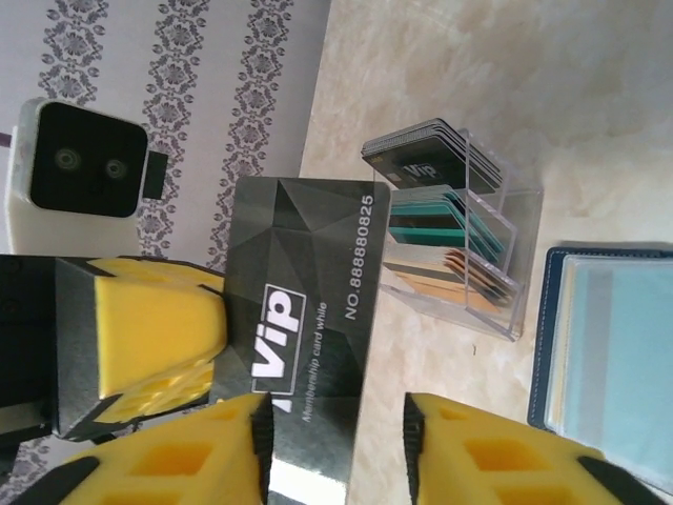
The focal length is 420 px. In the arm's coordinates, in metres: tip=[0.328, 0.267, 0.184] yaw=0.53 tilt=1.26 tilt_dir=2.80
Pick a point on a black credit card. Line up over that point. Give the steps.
Black credit card: pixel (307, 237)
Going straight down, the gripper lands at: (343, 413)
Gap right in the image ~ 0.003 m
Gap up in the image ~ 0.040 m
Image right, in the arm's axes = (cos(yaw), sin(yaw)) = (cos(0.53), sin(0.53)) = (0.863, 0.506)
Image up, in the arm's axes = (-sin(yaw), cos(yaw)) = (-0.506, 0.863)
Move = gap right * image right + gap up * image up = 0.003 * (0.863, 0.506) + 0.040 * (-0.506, 0.863) = (-0.018, 0.036) m
New position = tip + move = (0.328, 0.267) + (-0.018, 0.036) = (0.310, 0.303) m
Length of the move = sqrt((-0.018)**2 + 0.036**2) = 0.040 m
Already lined up (within 0.02 m)? 0.040 >= 0.02, so no
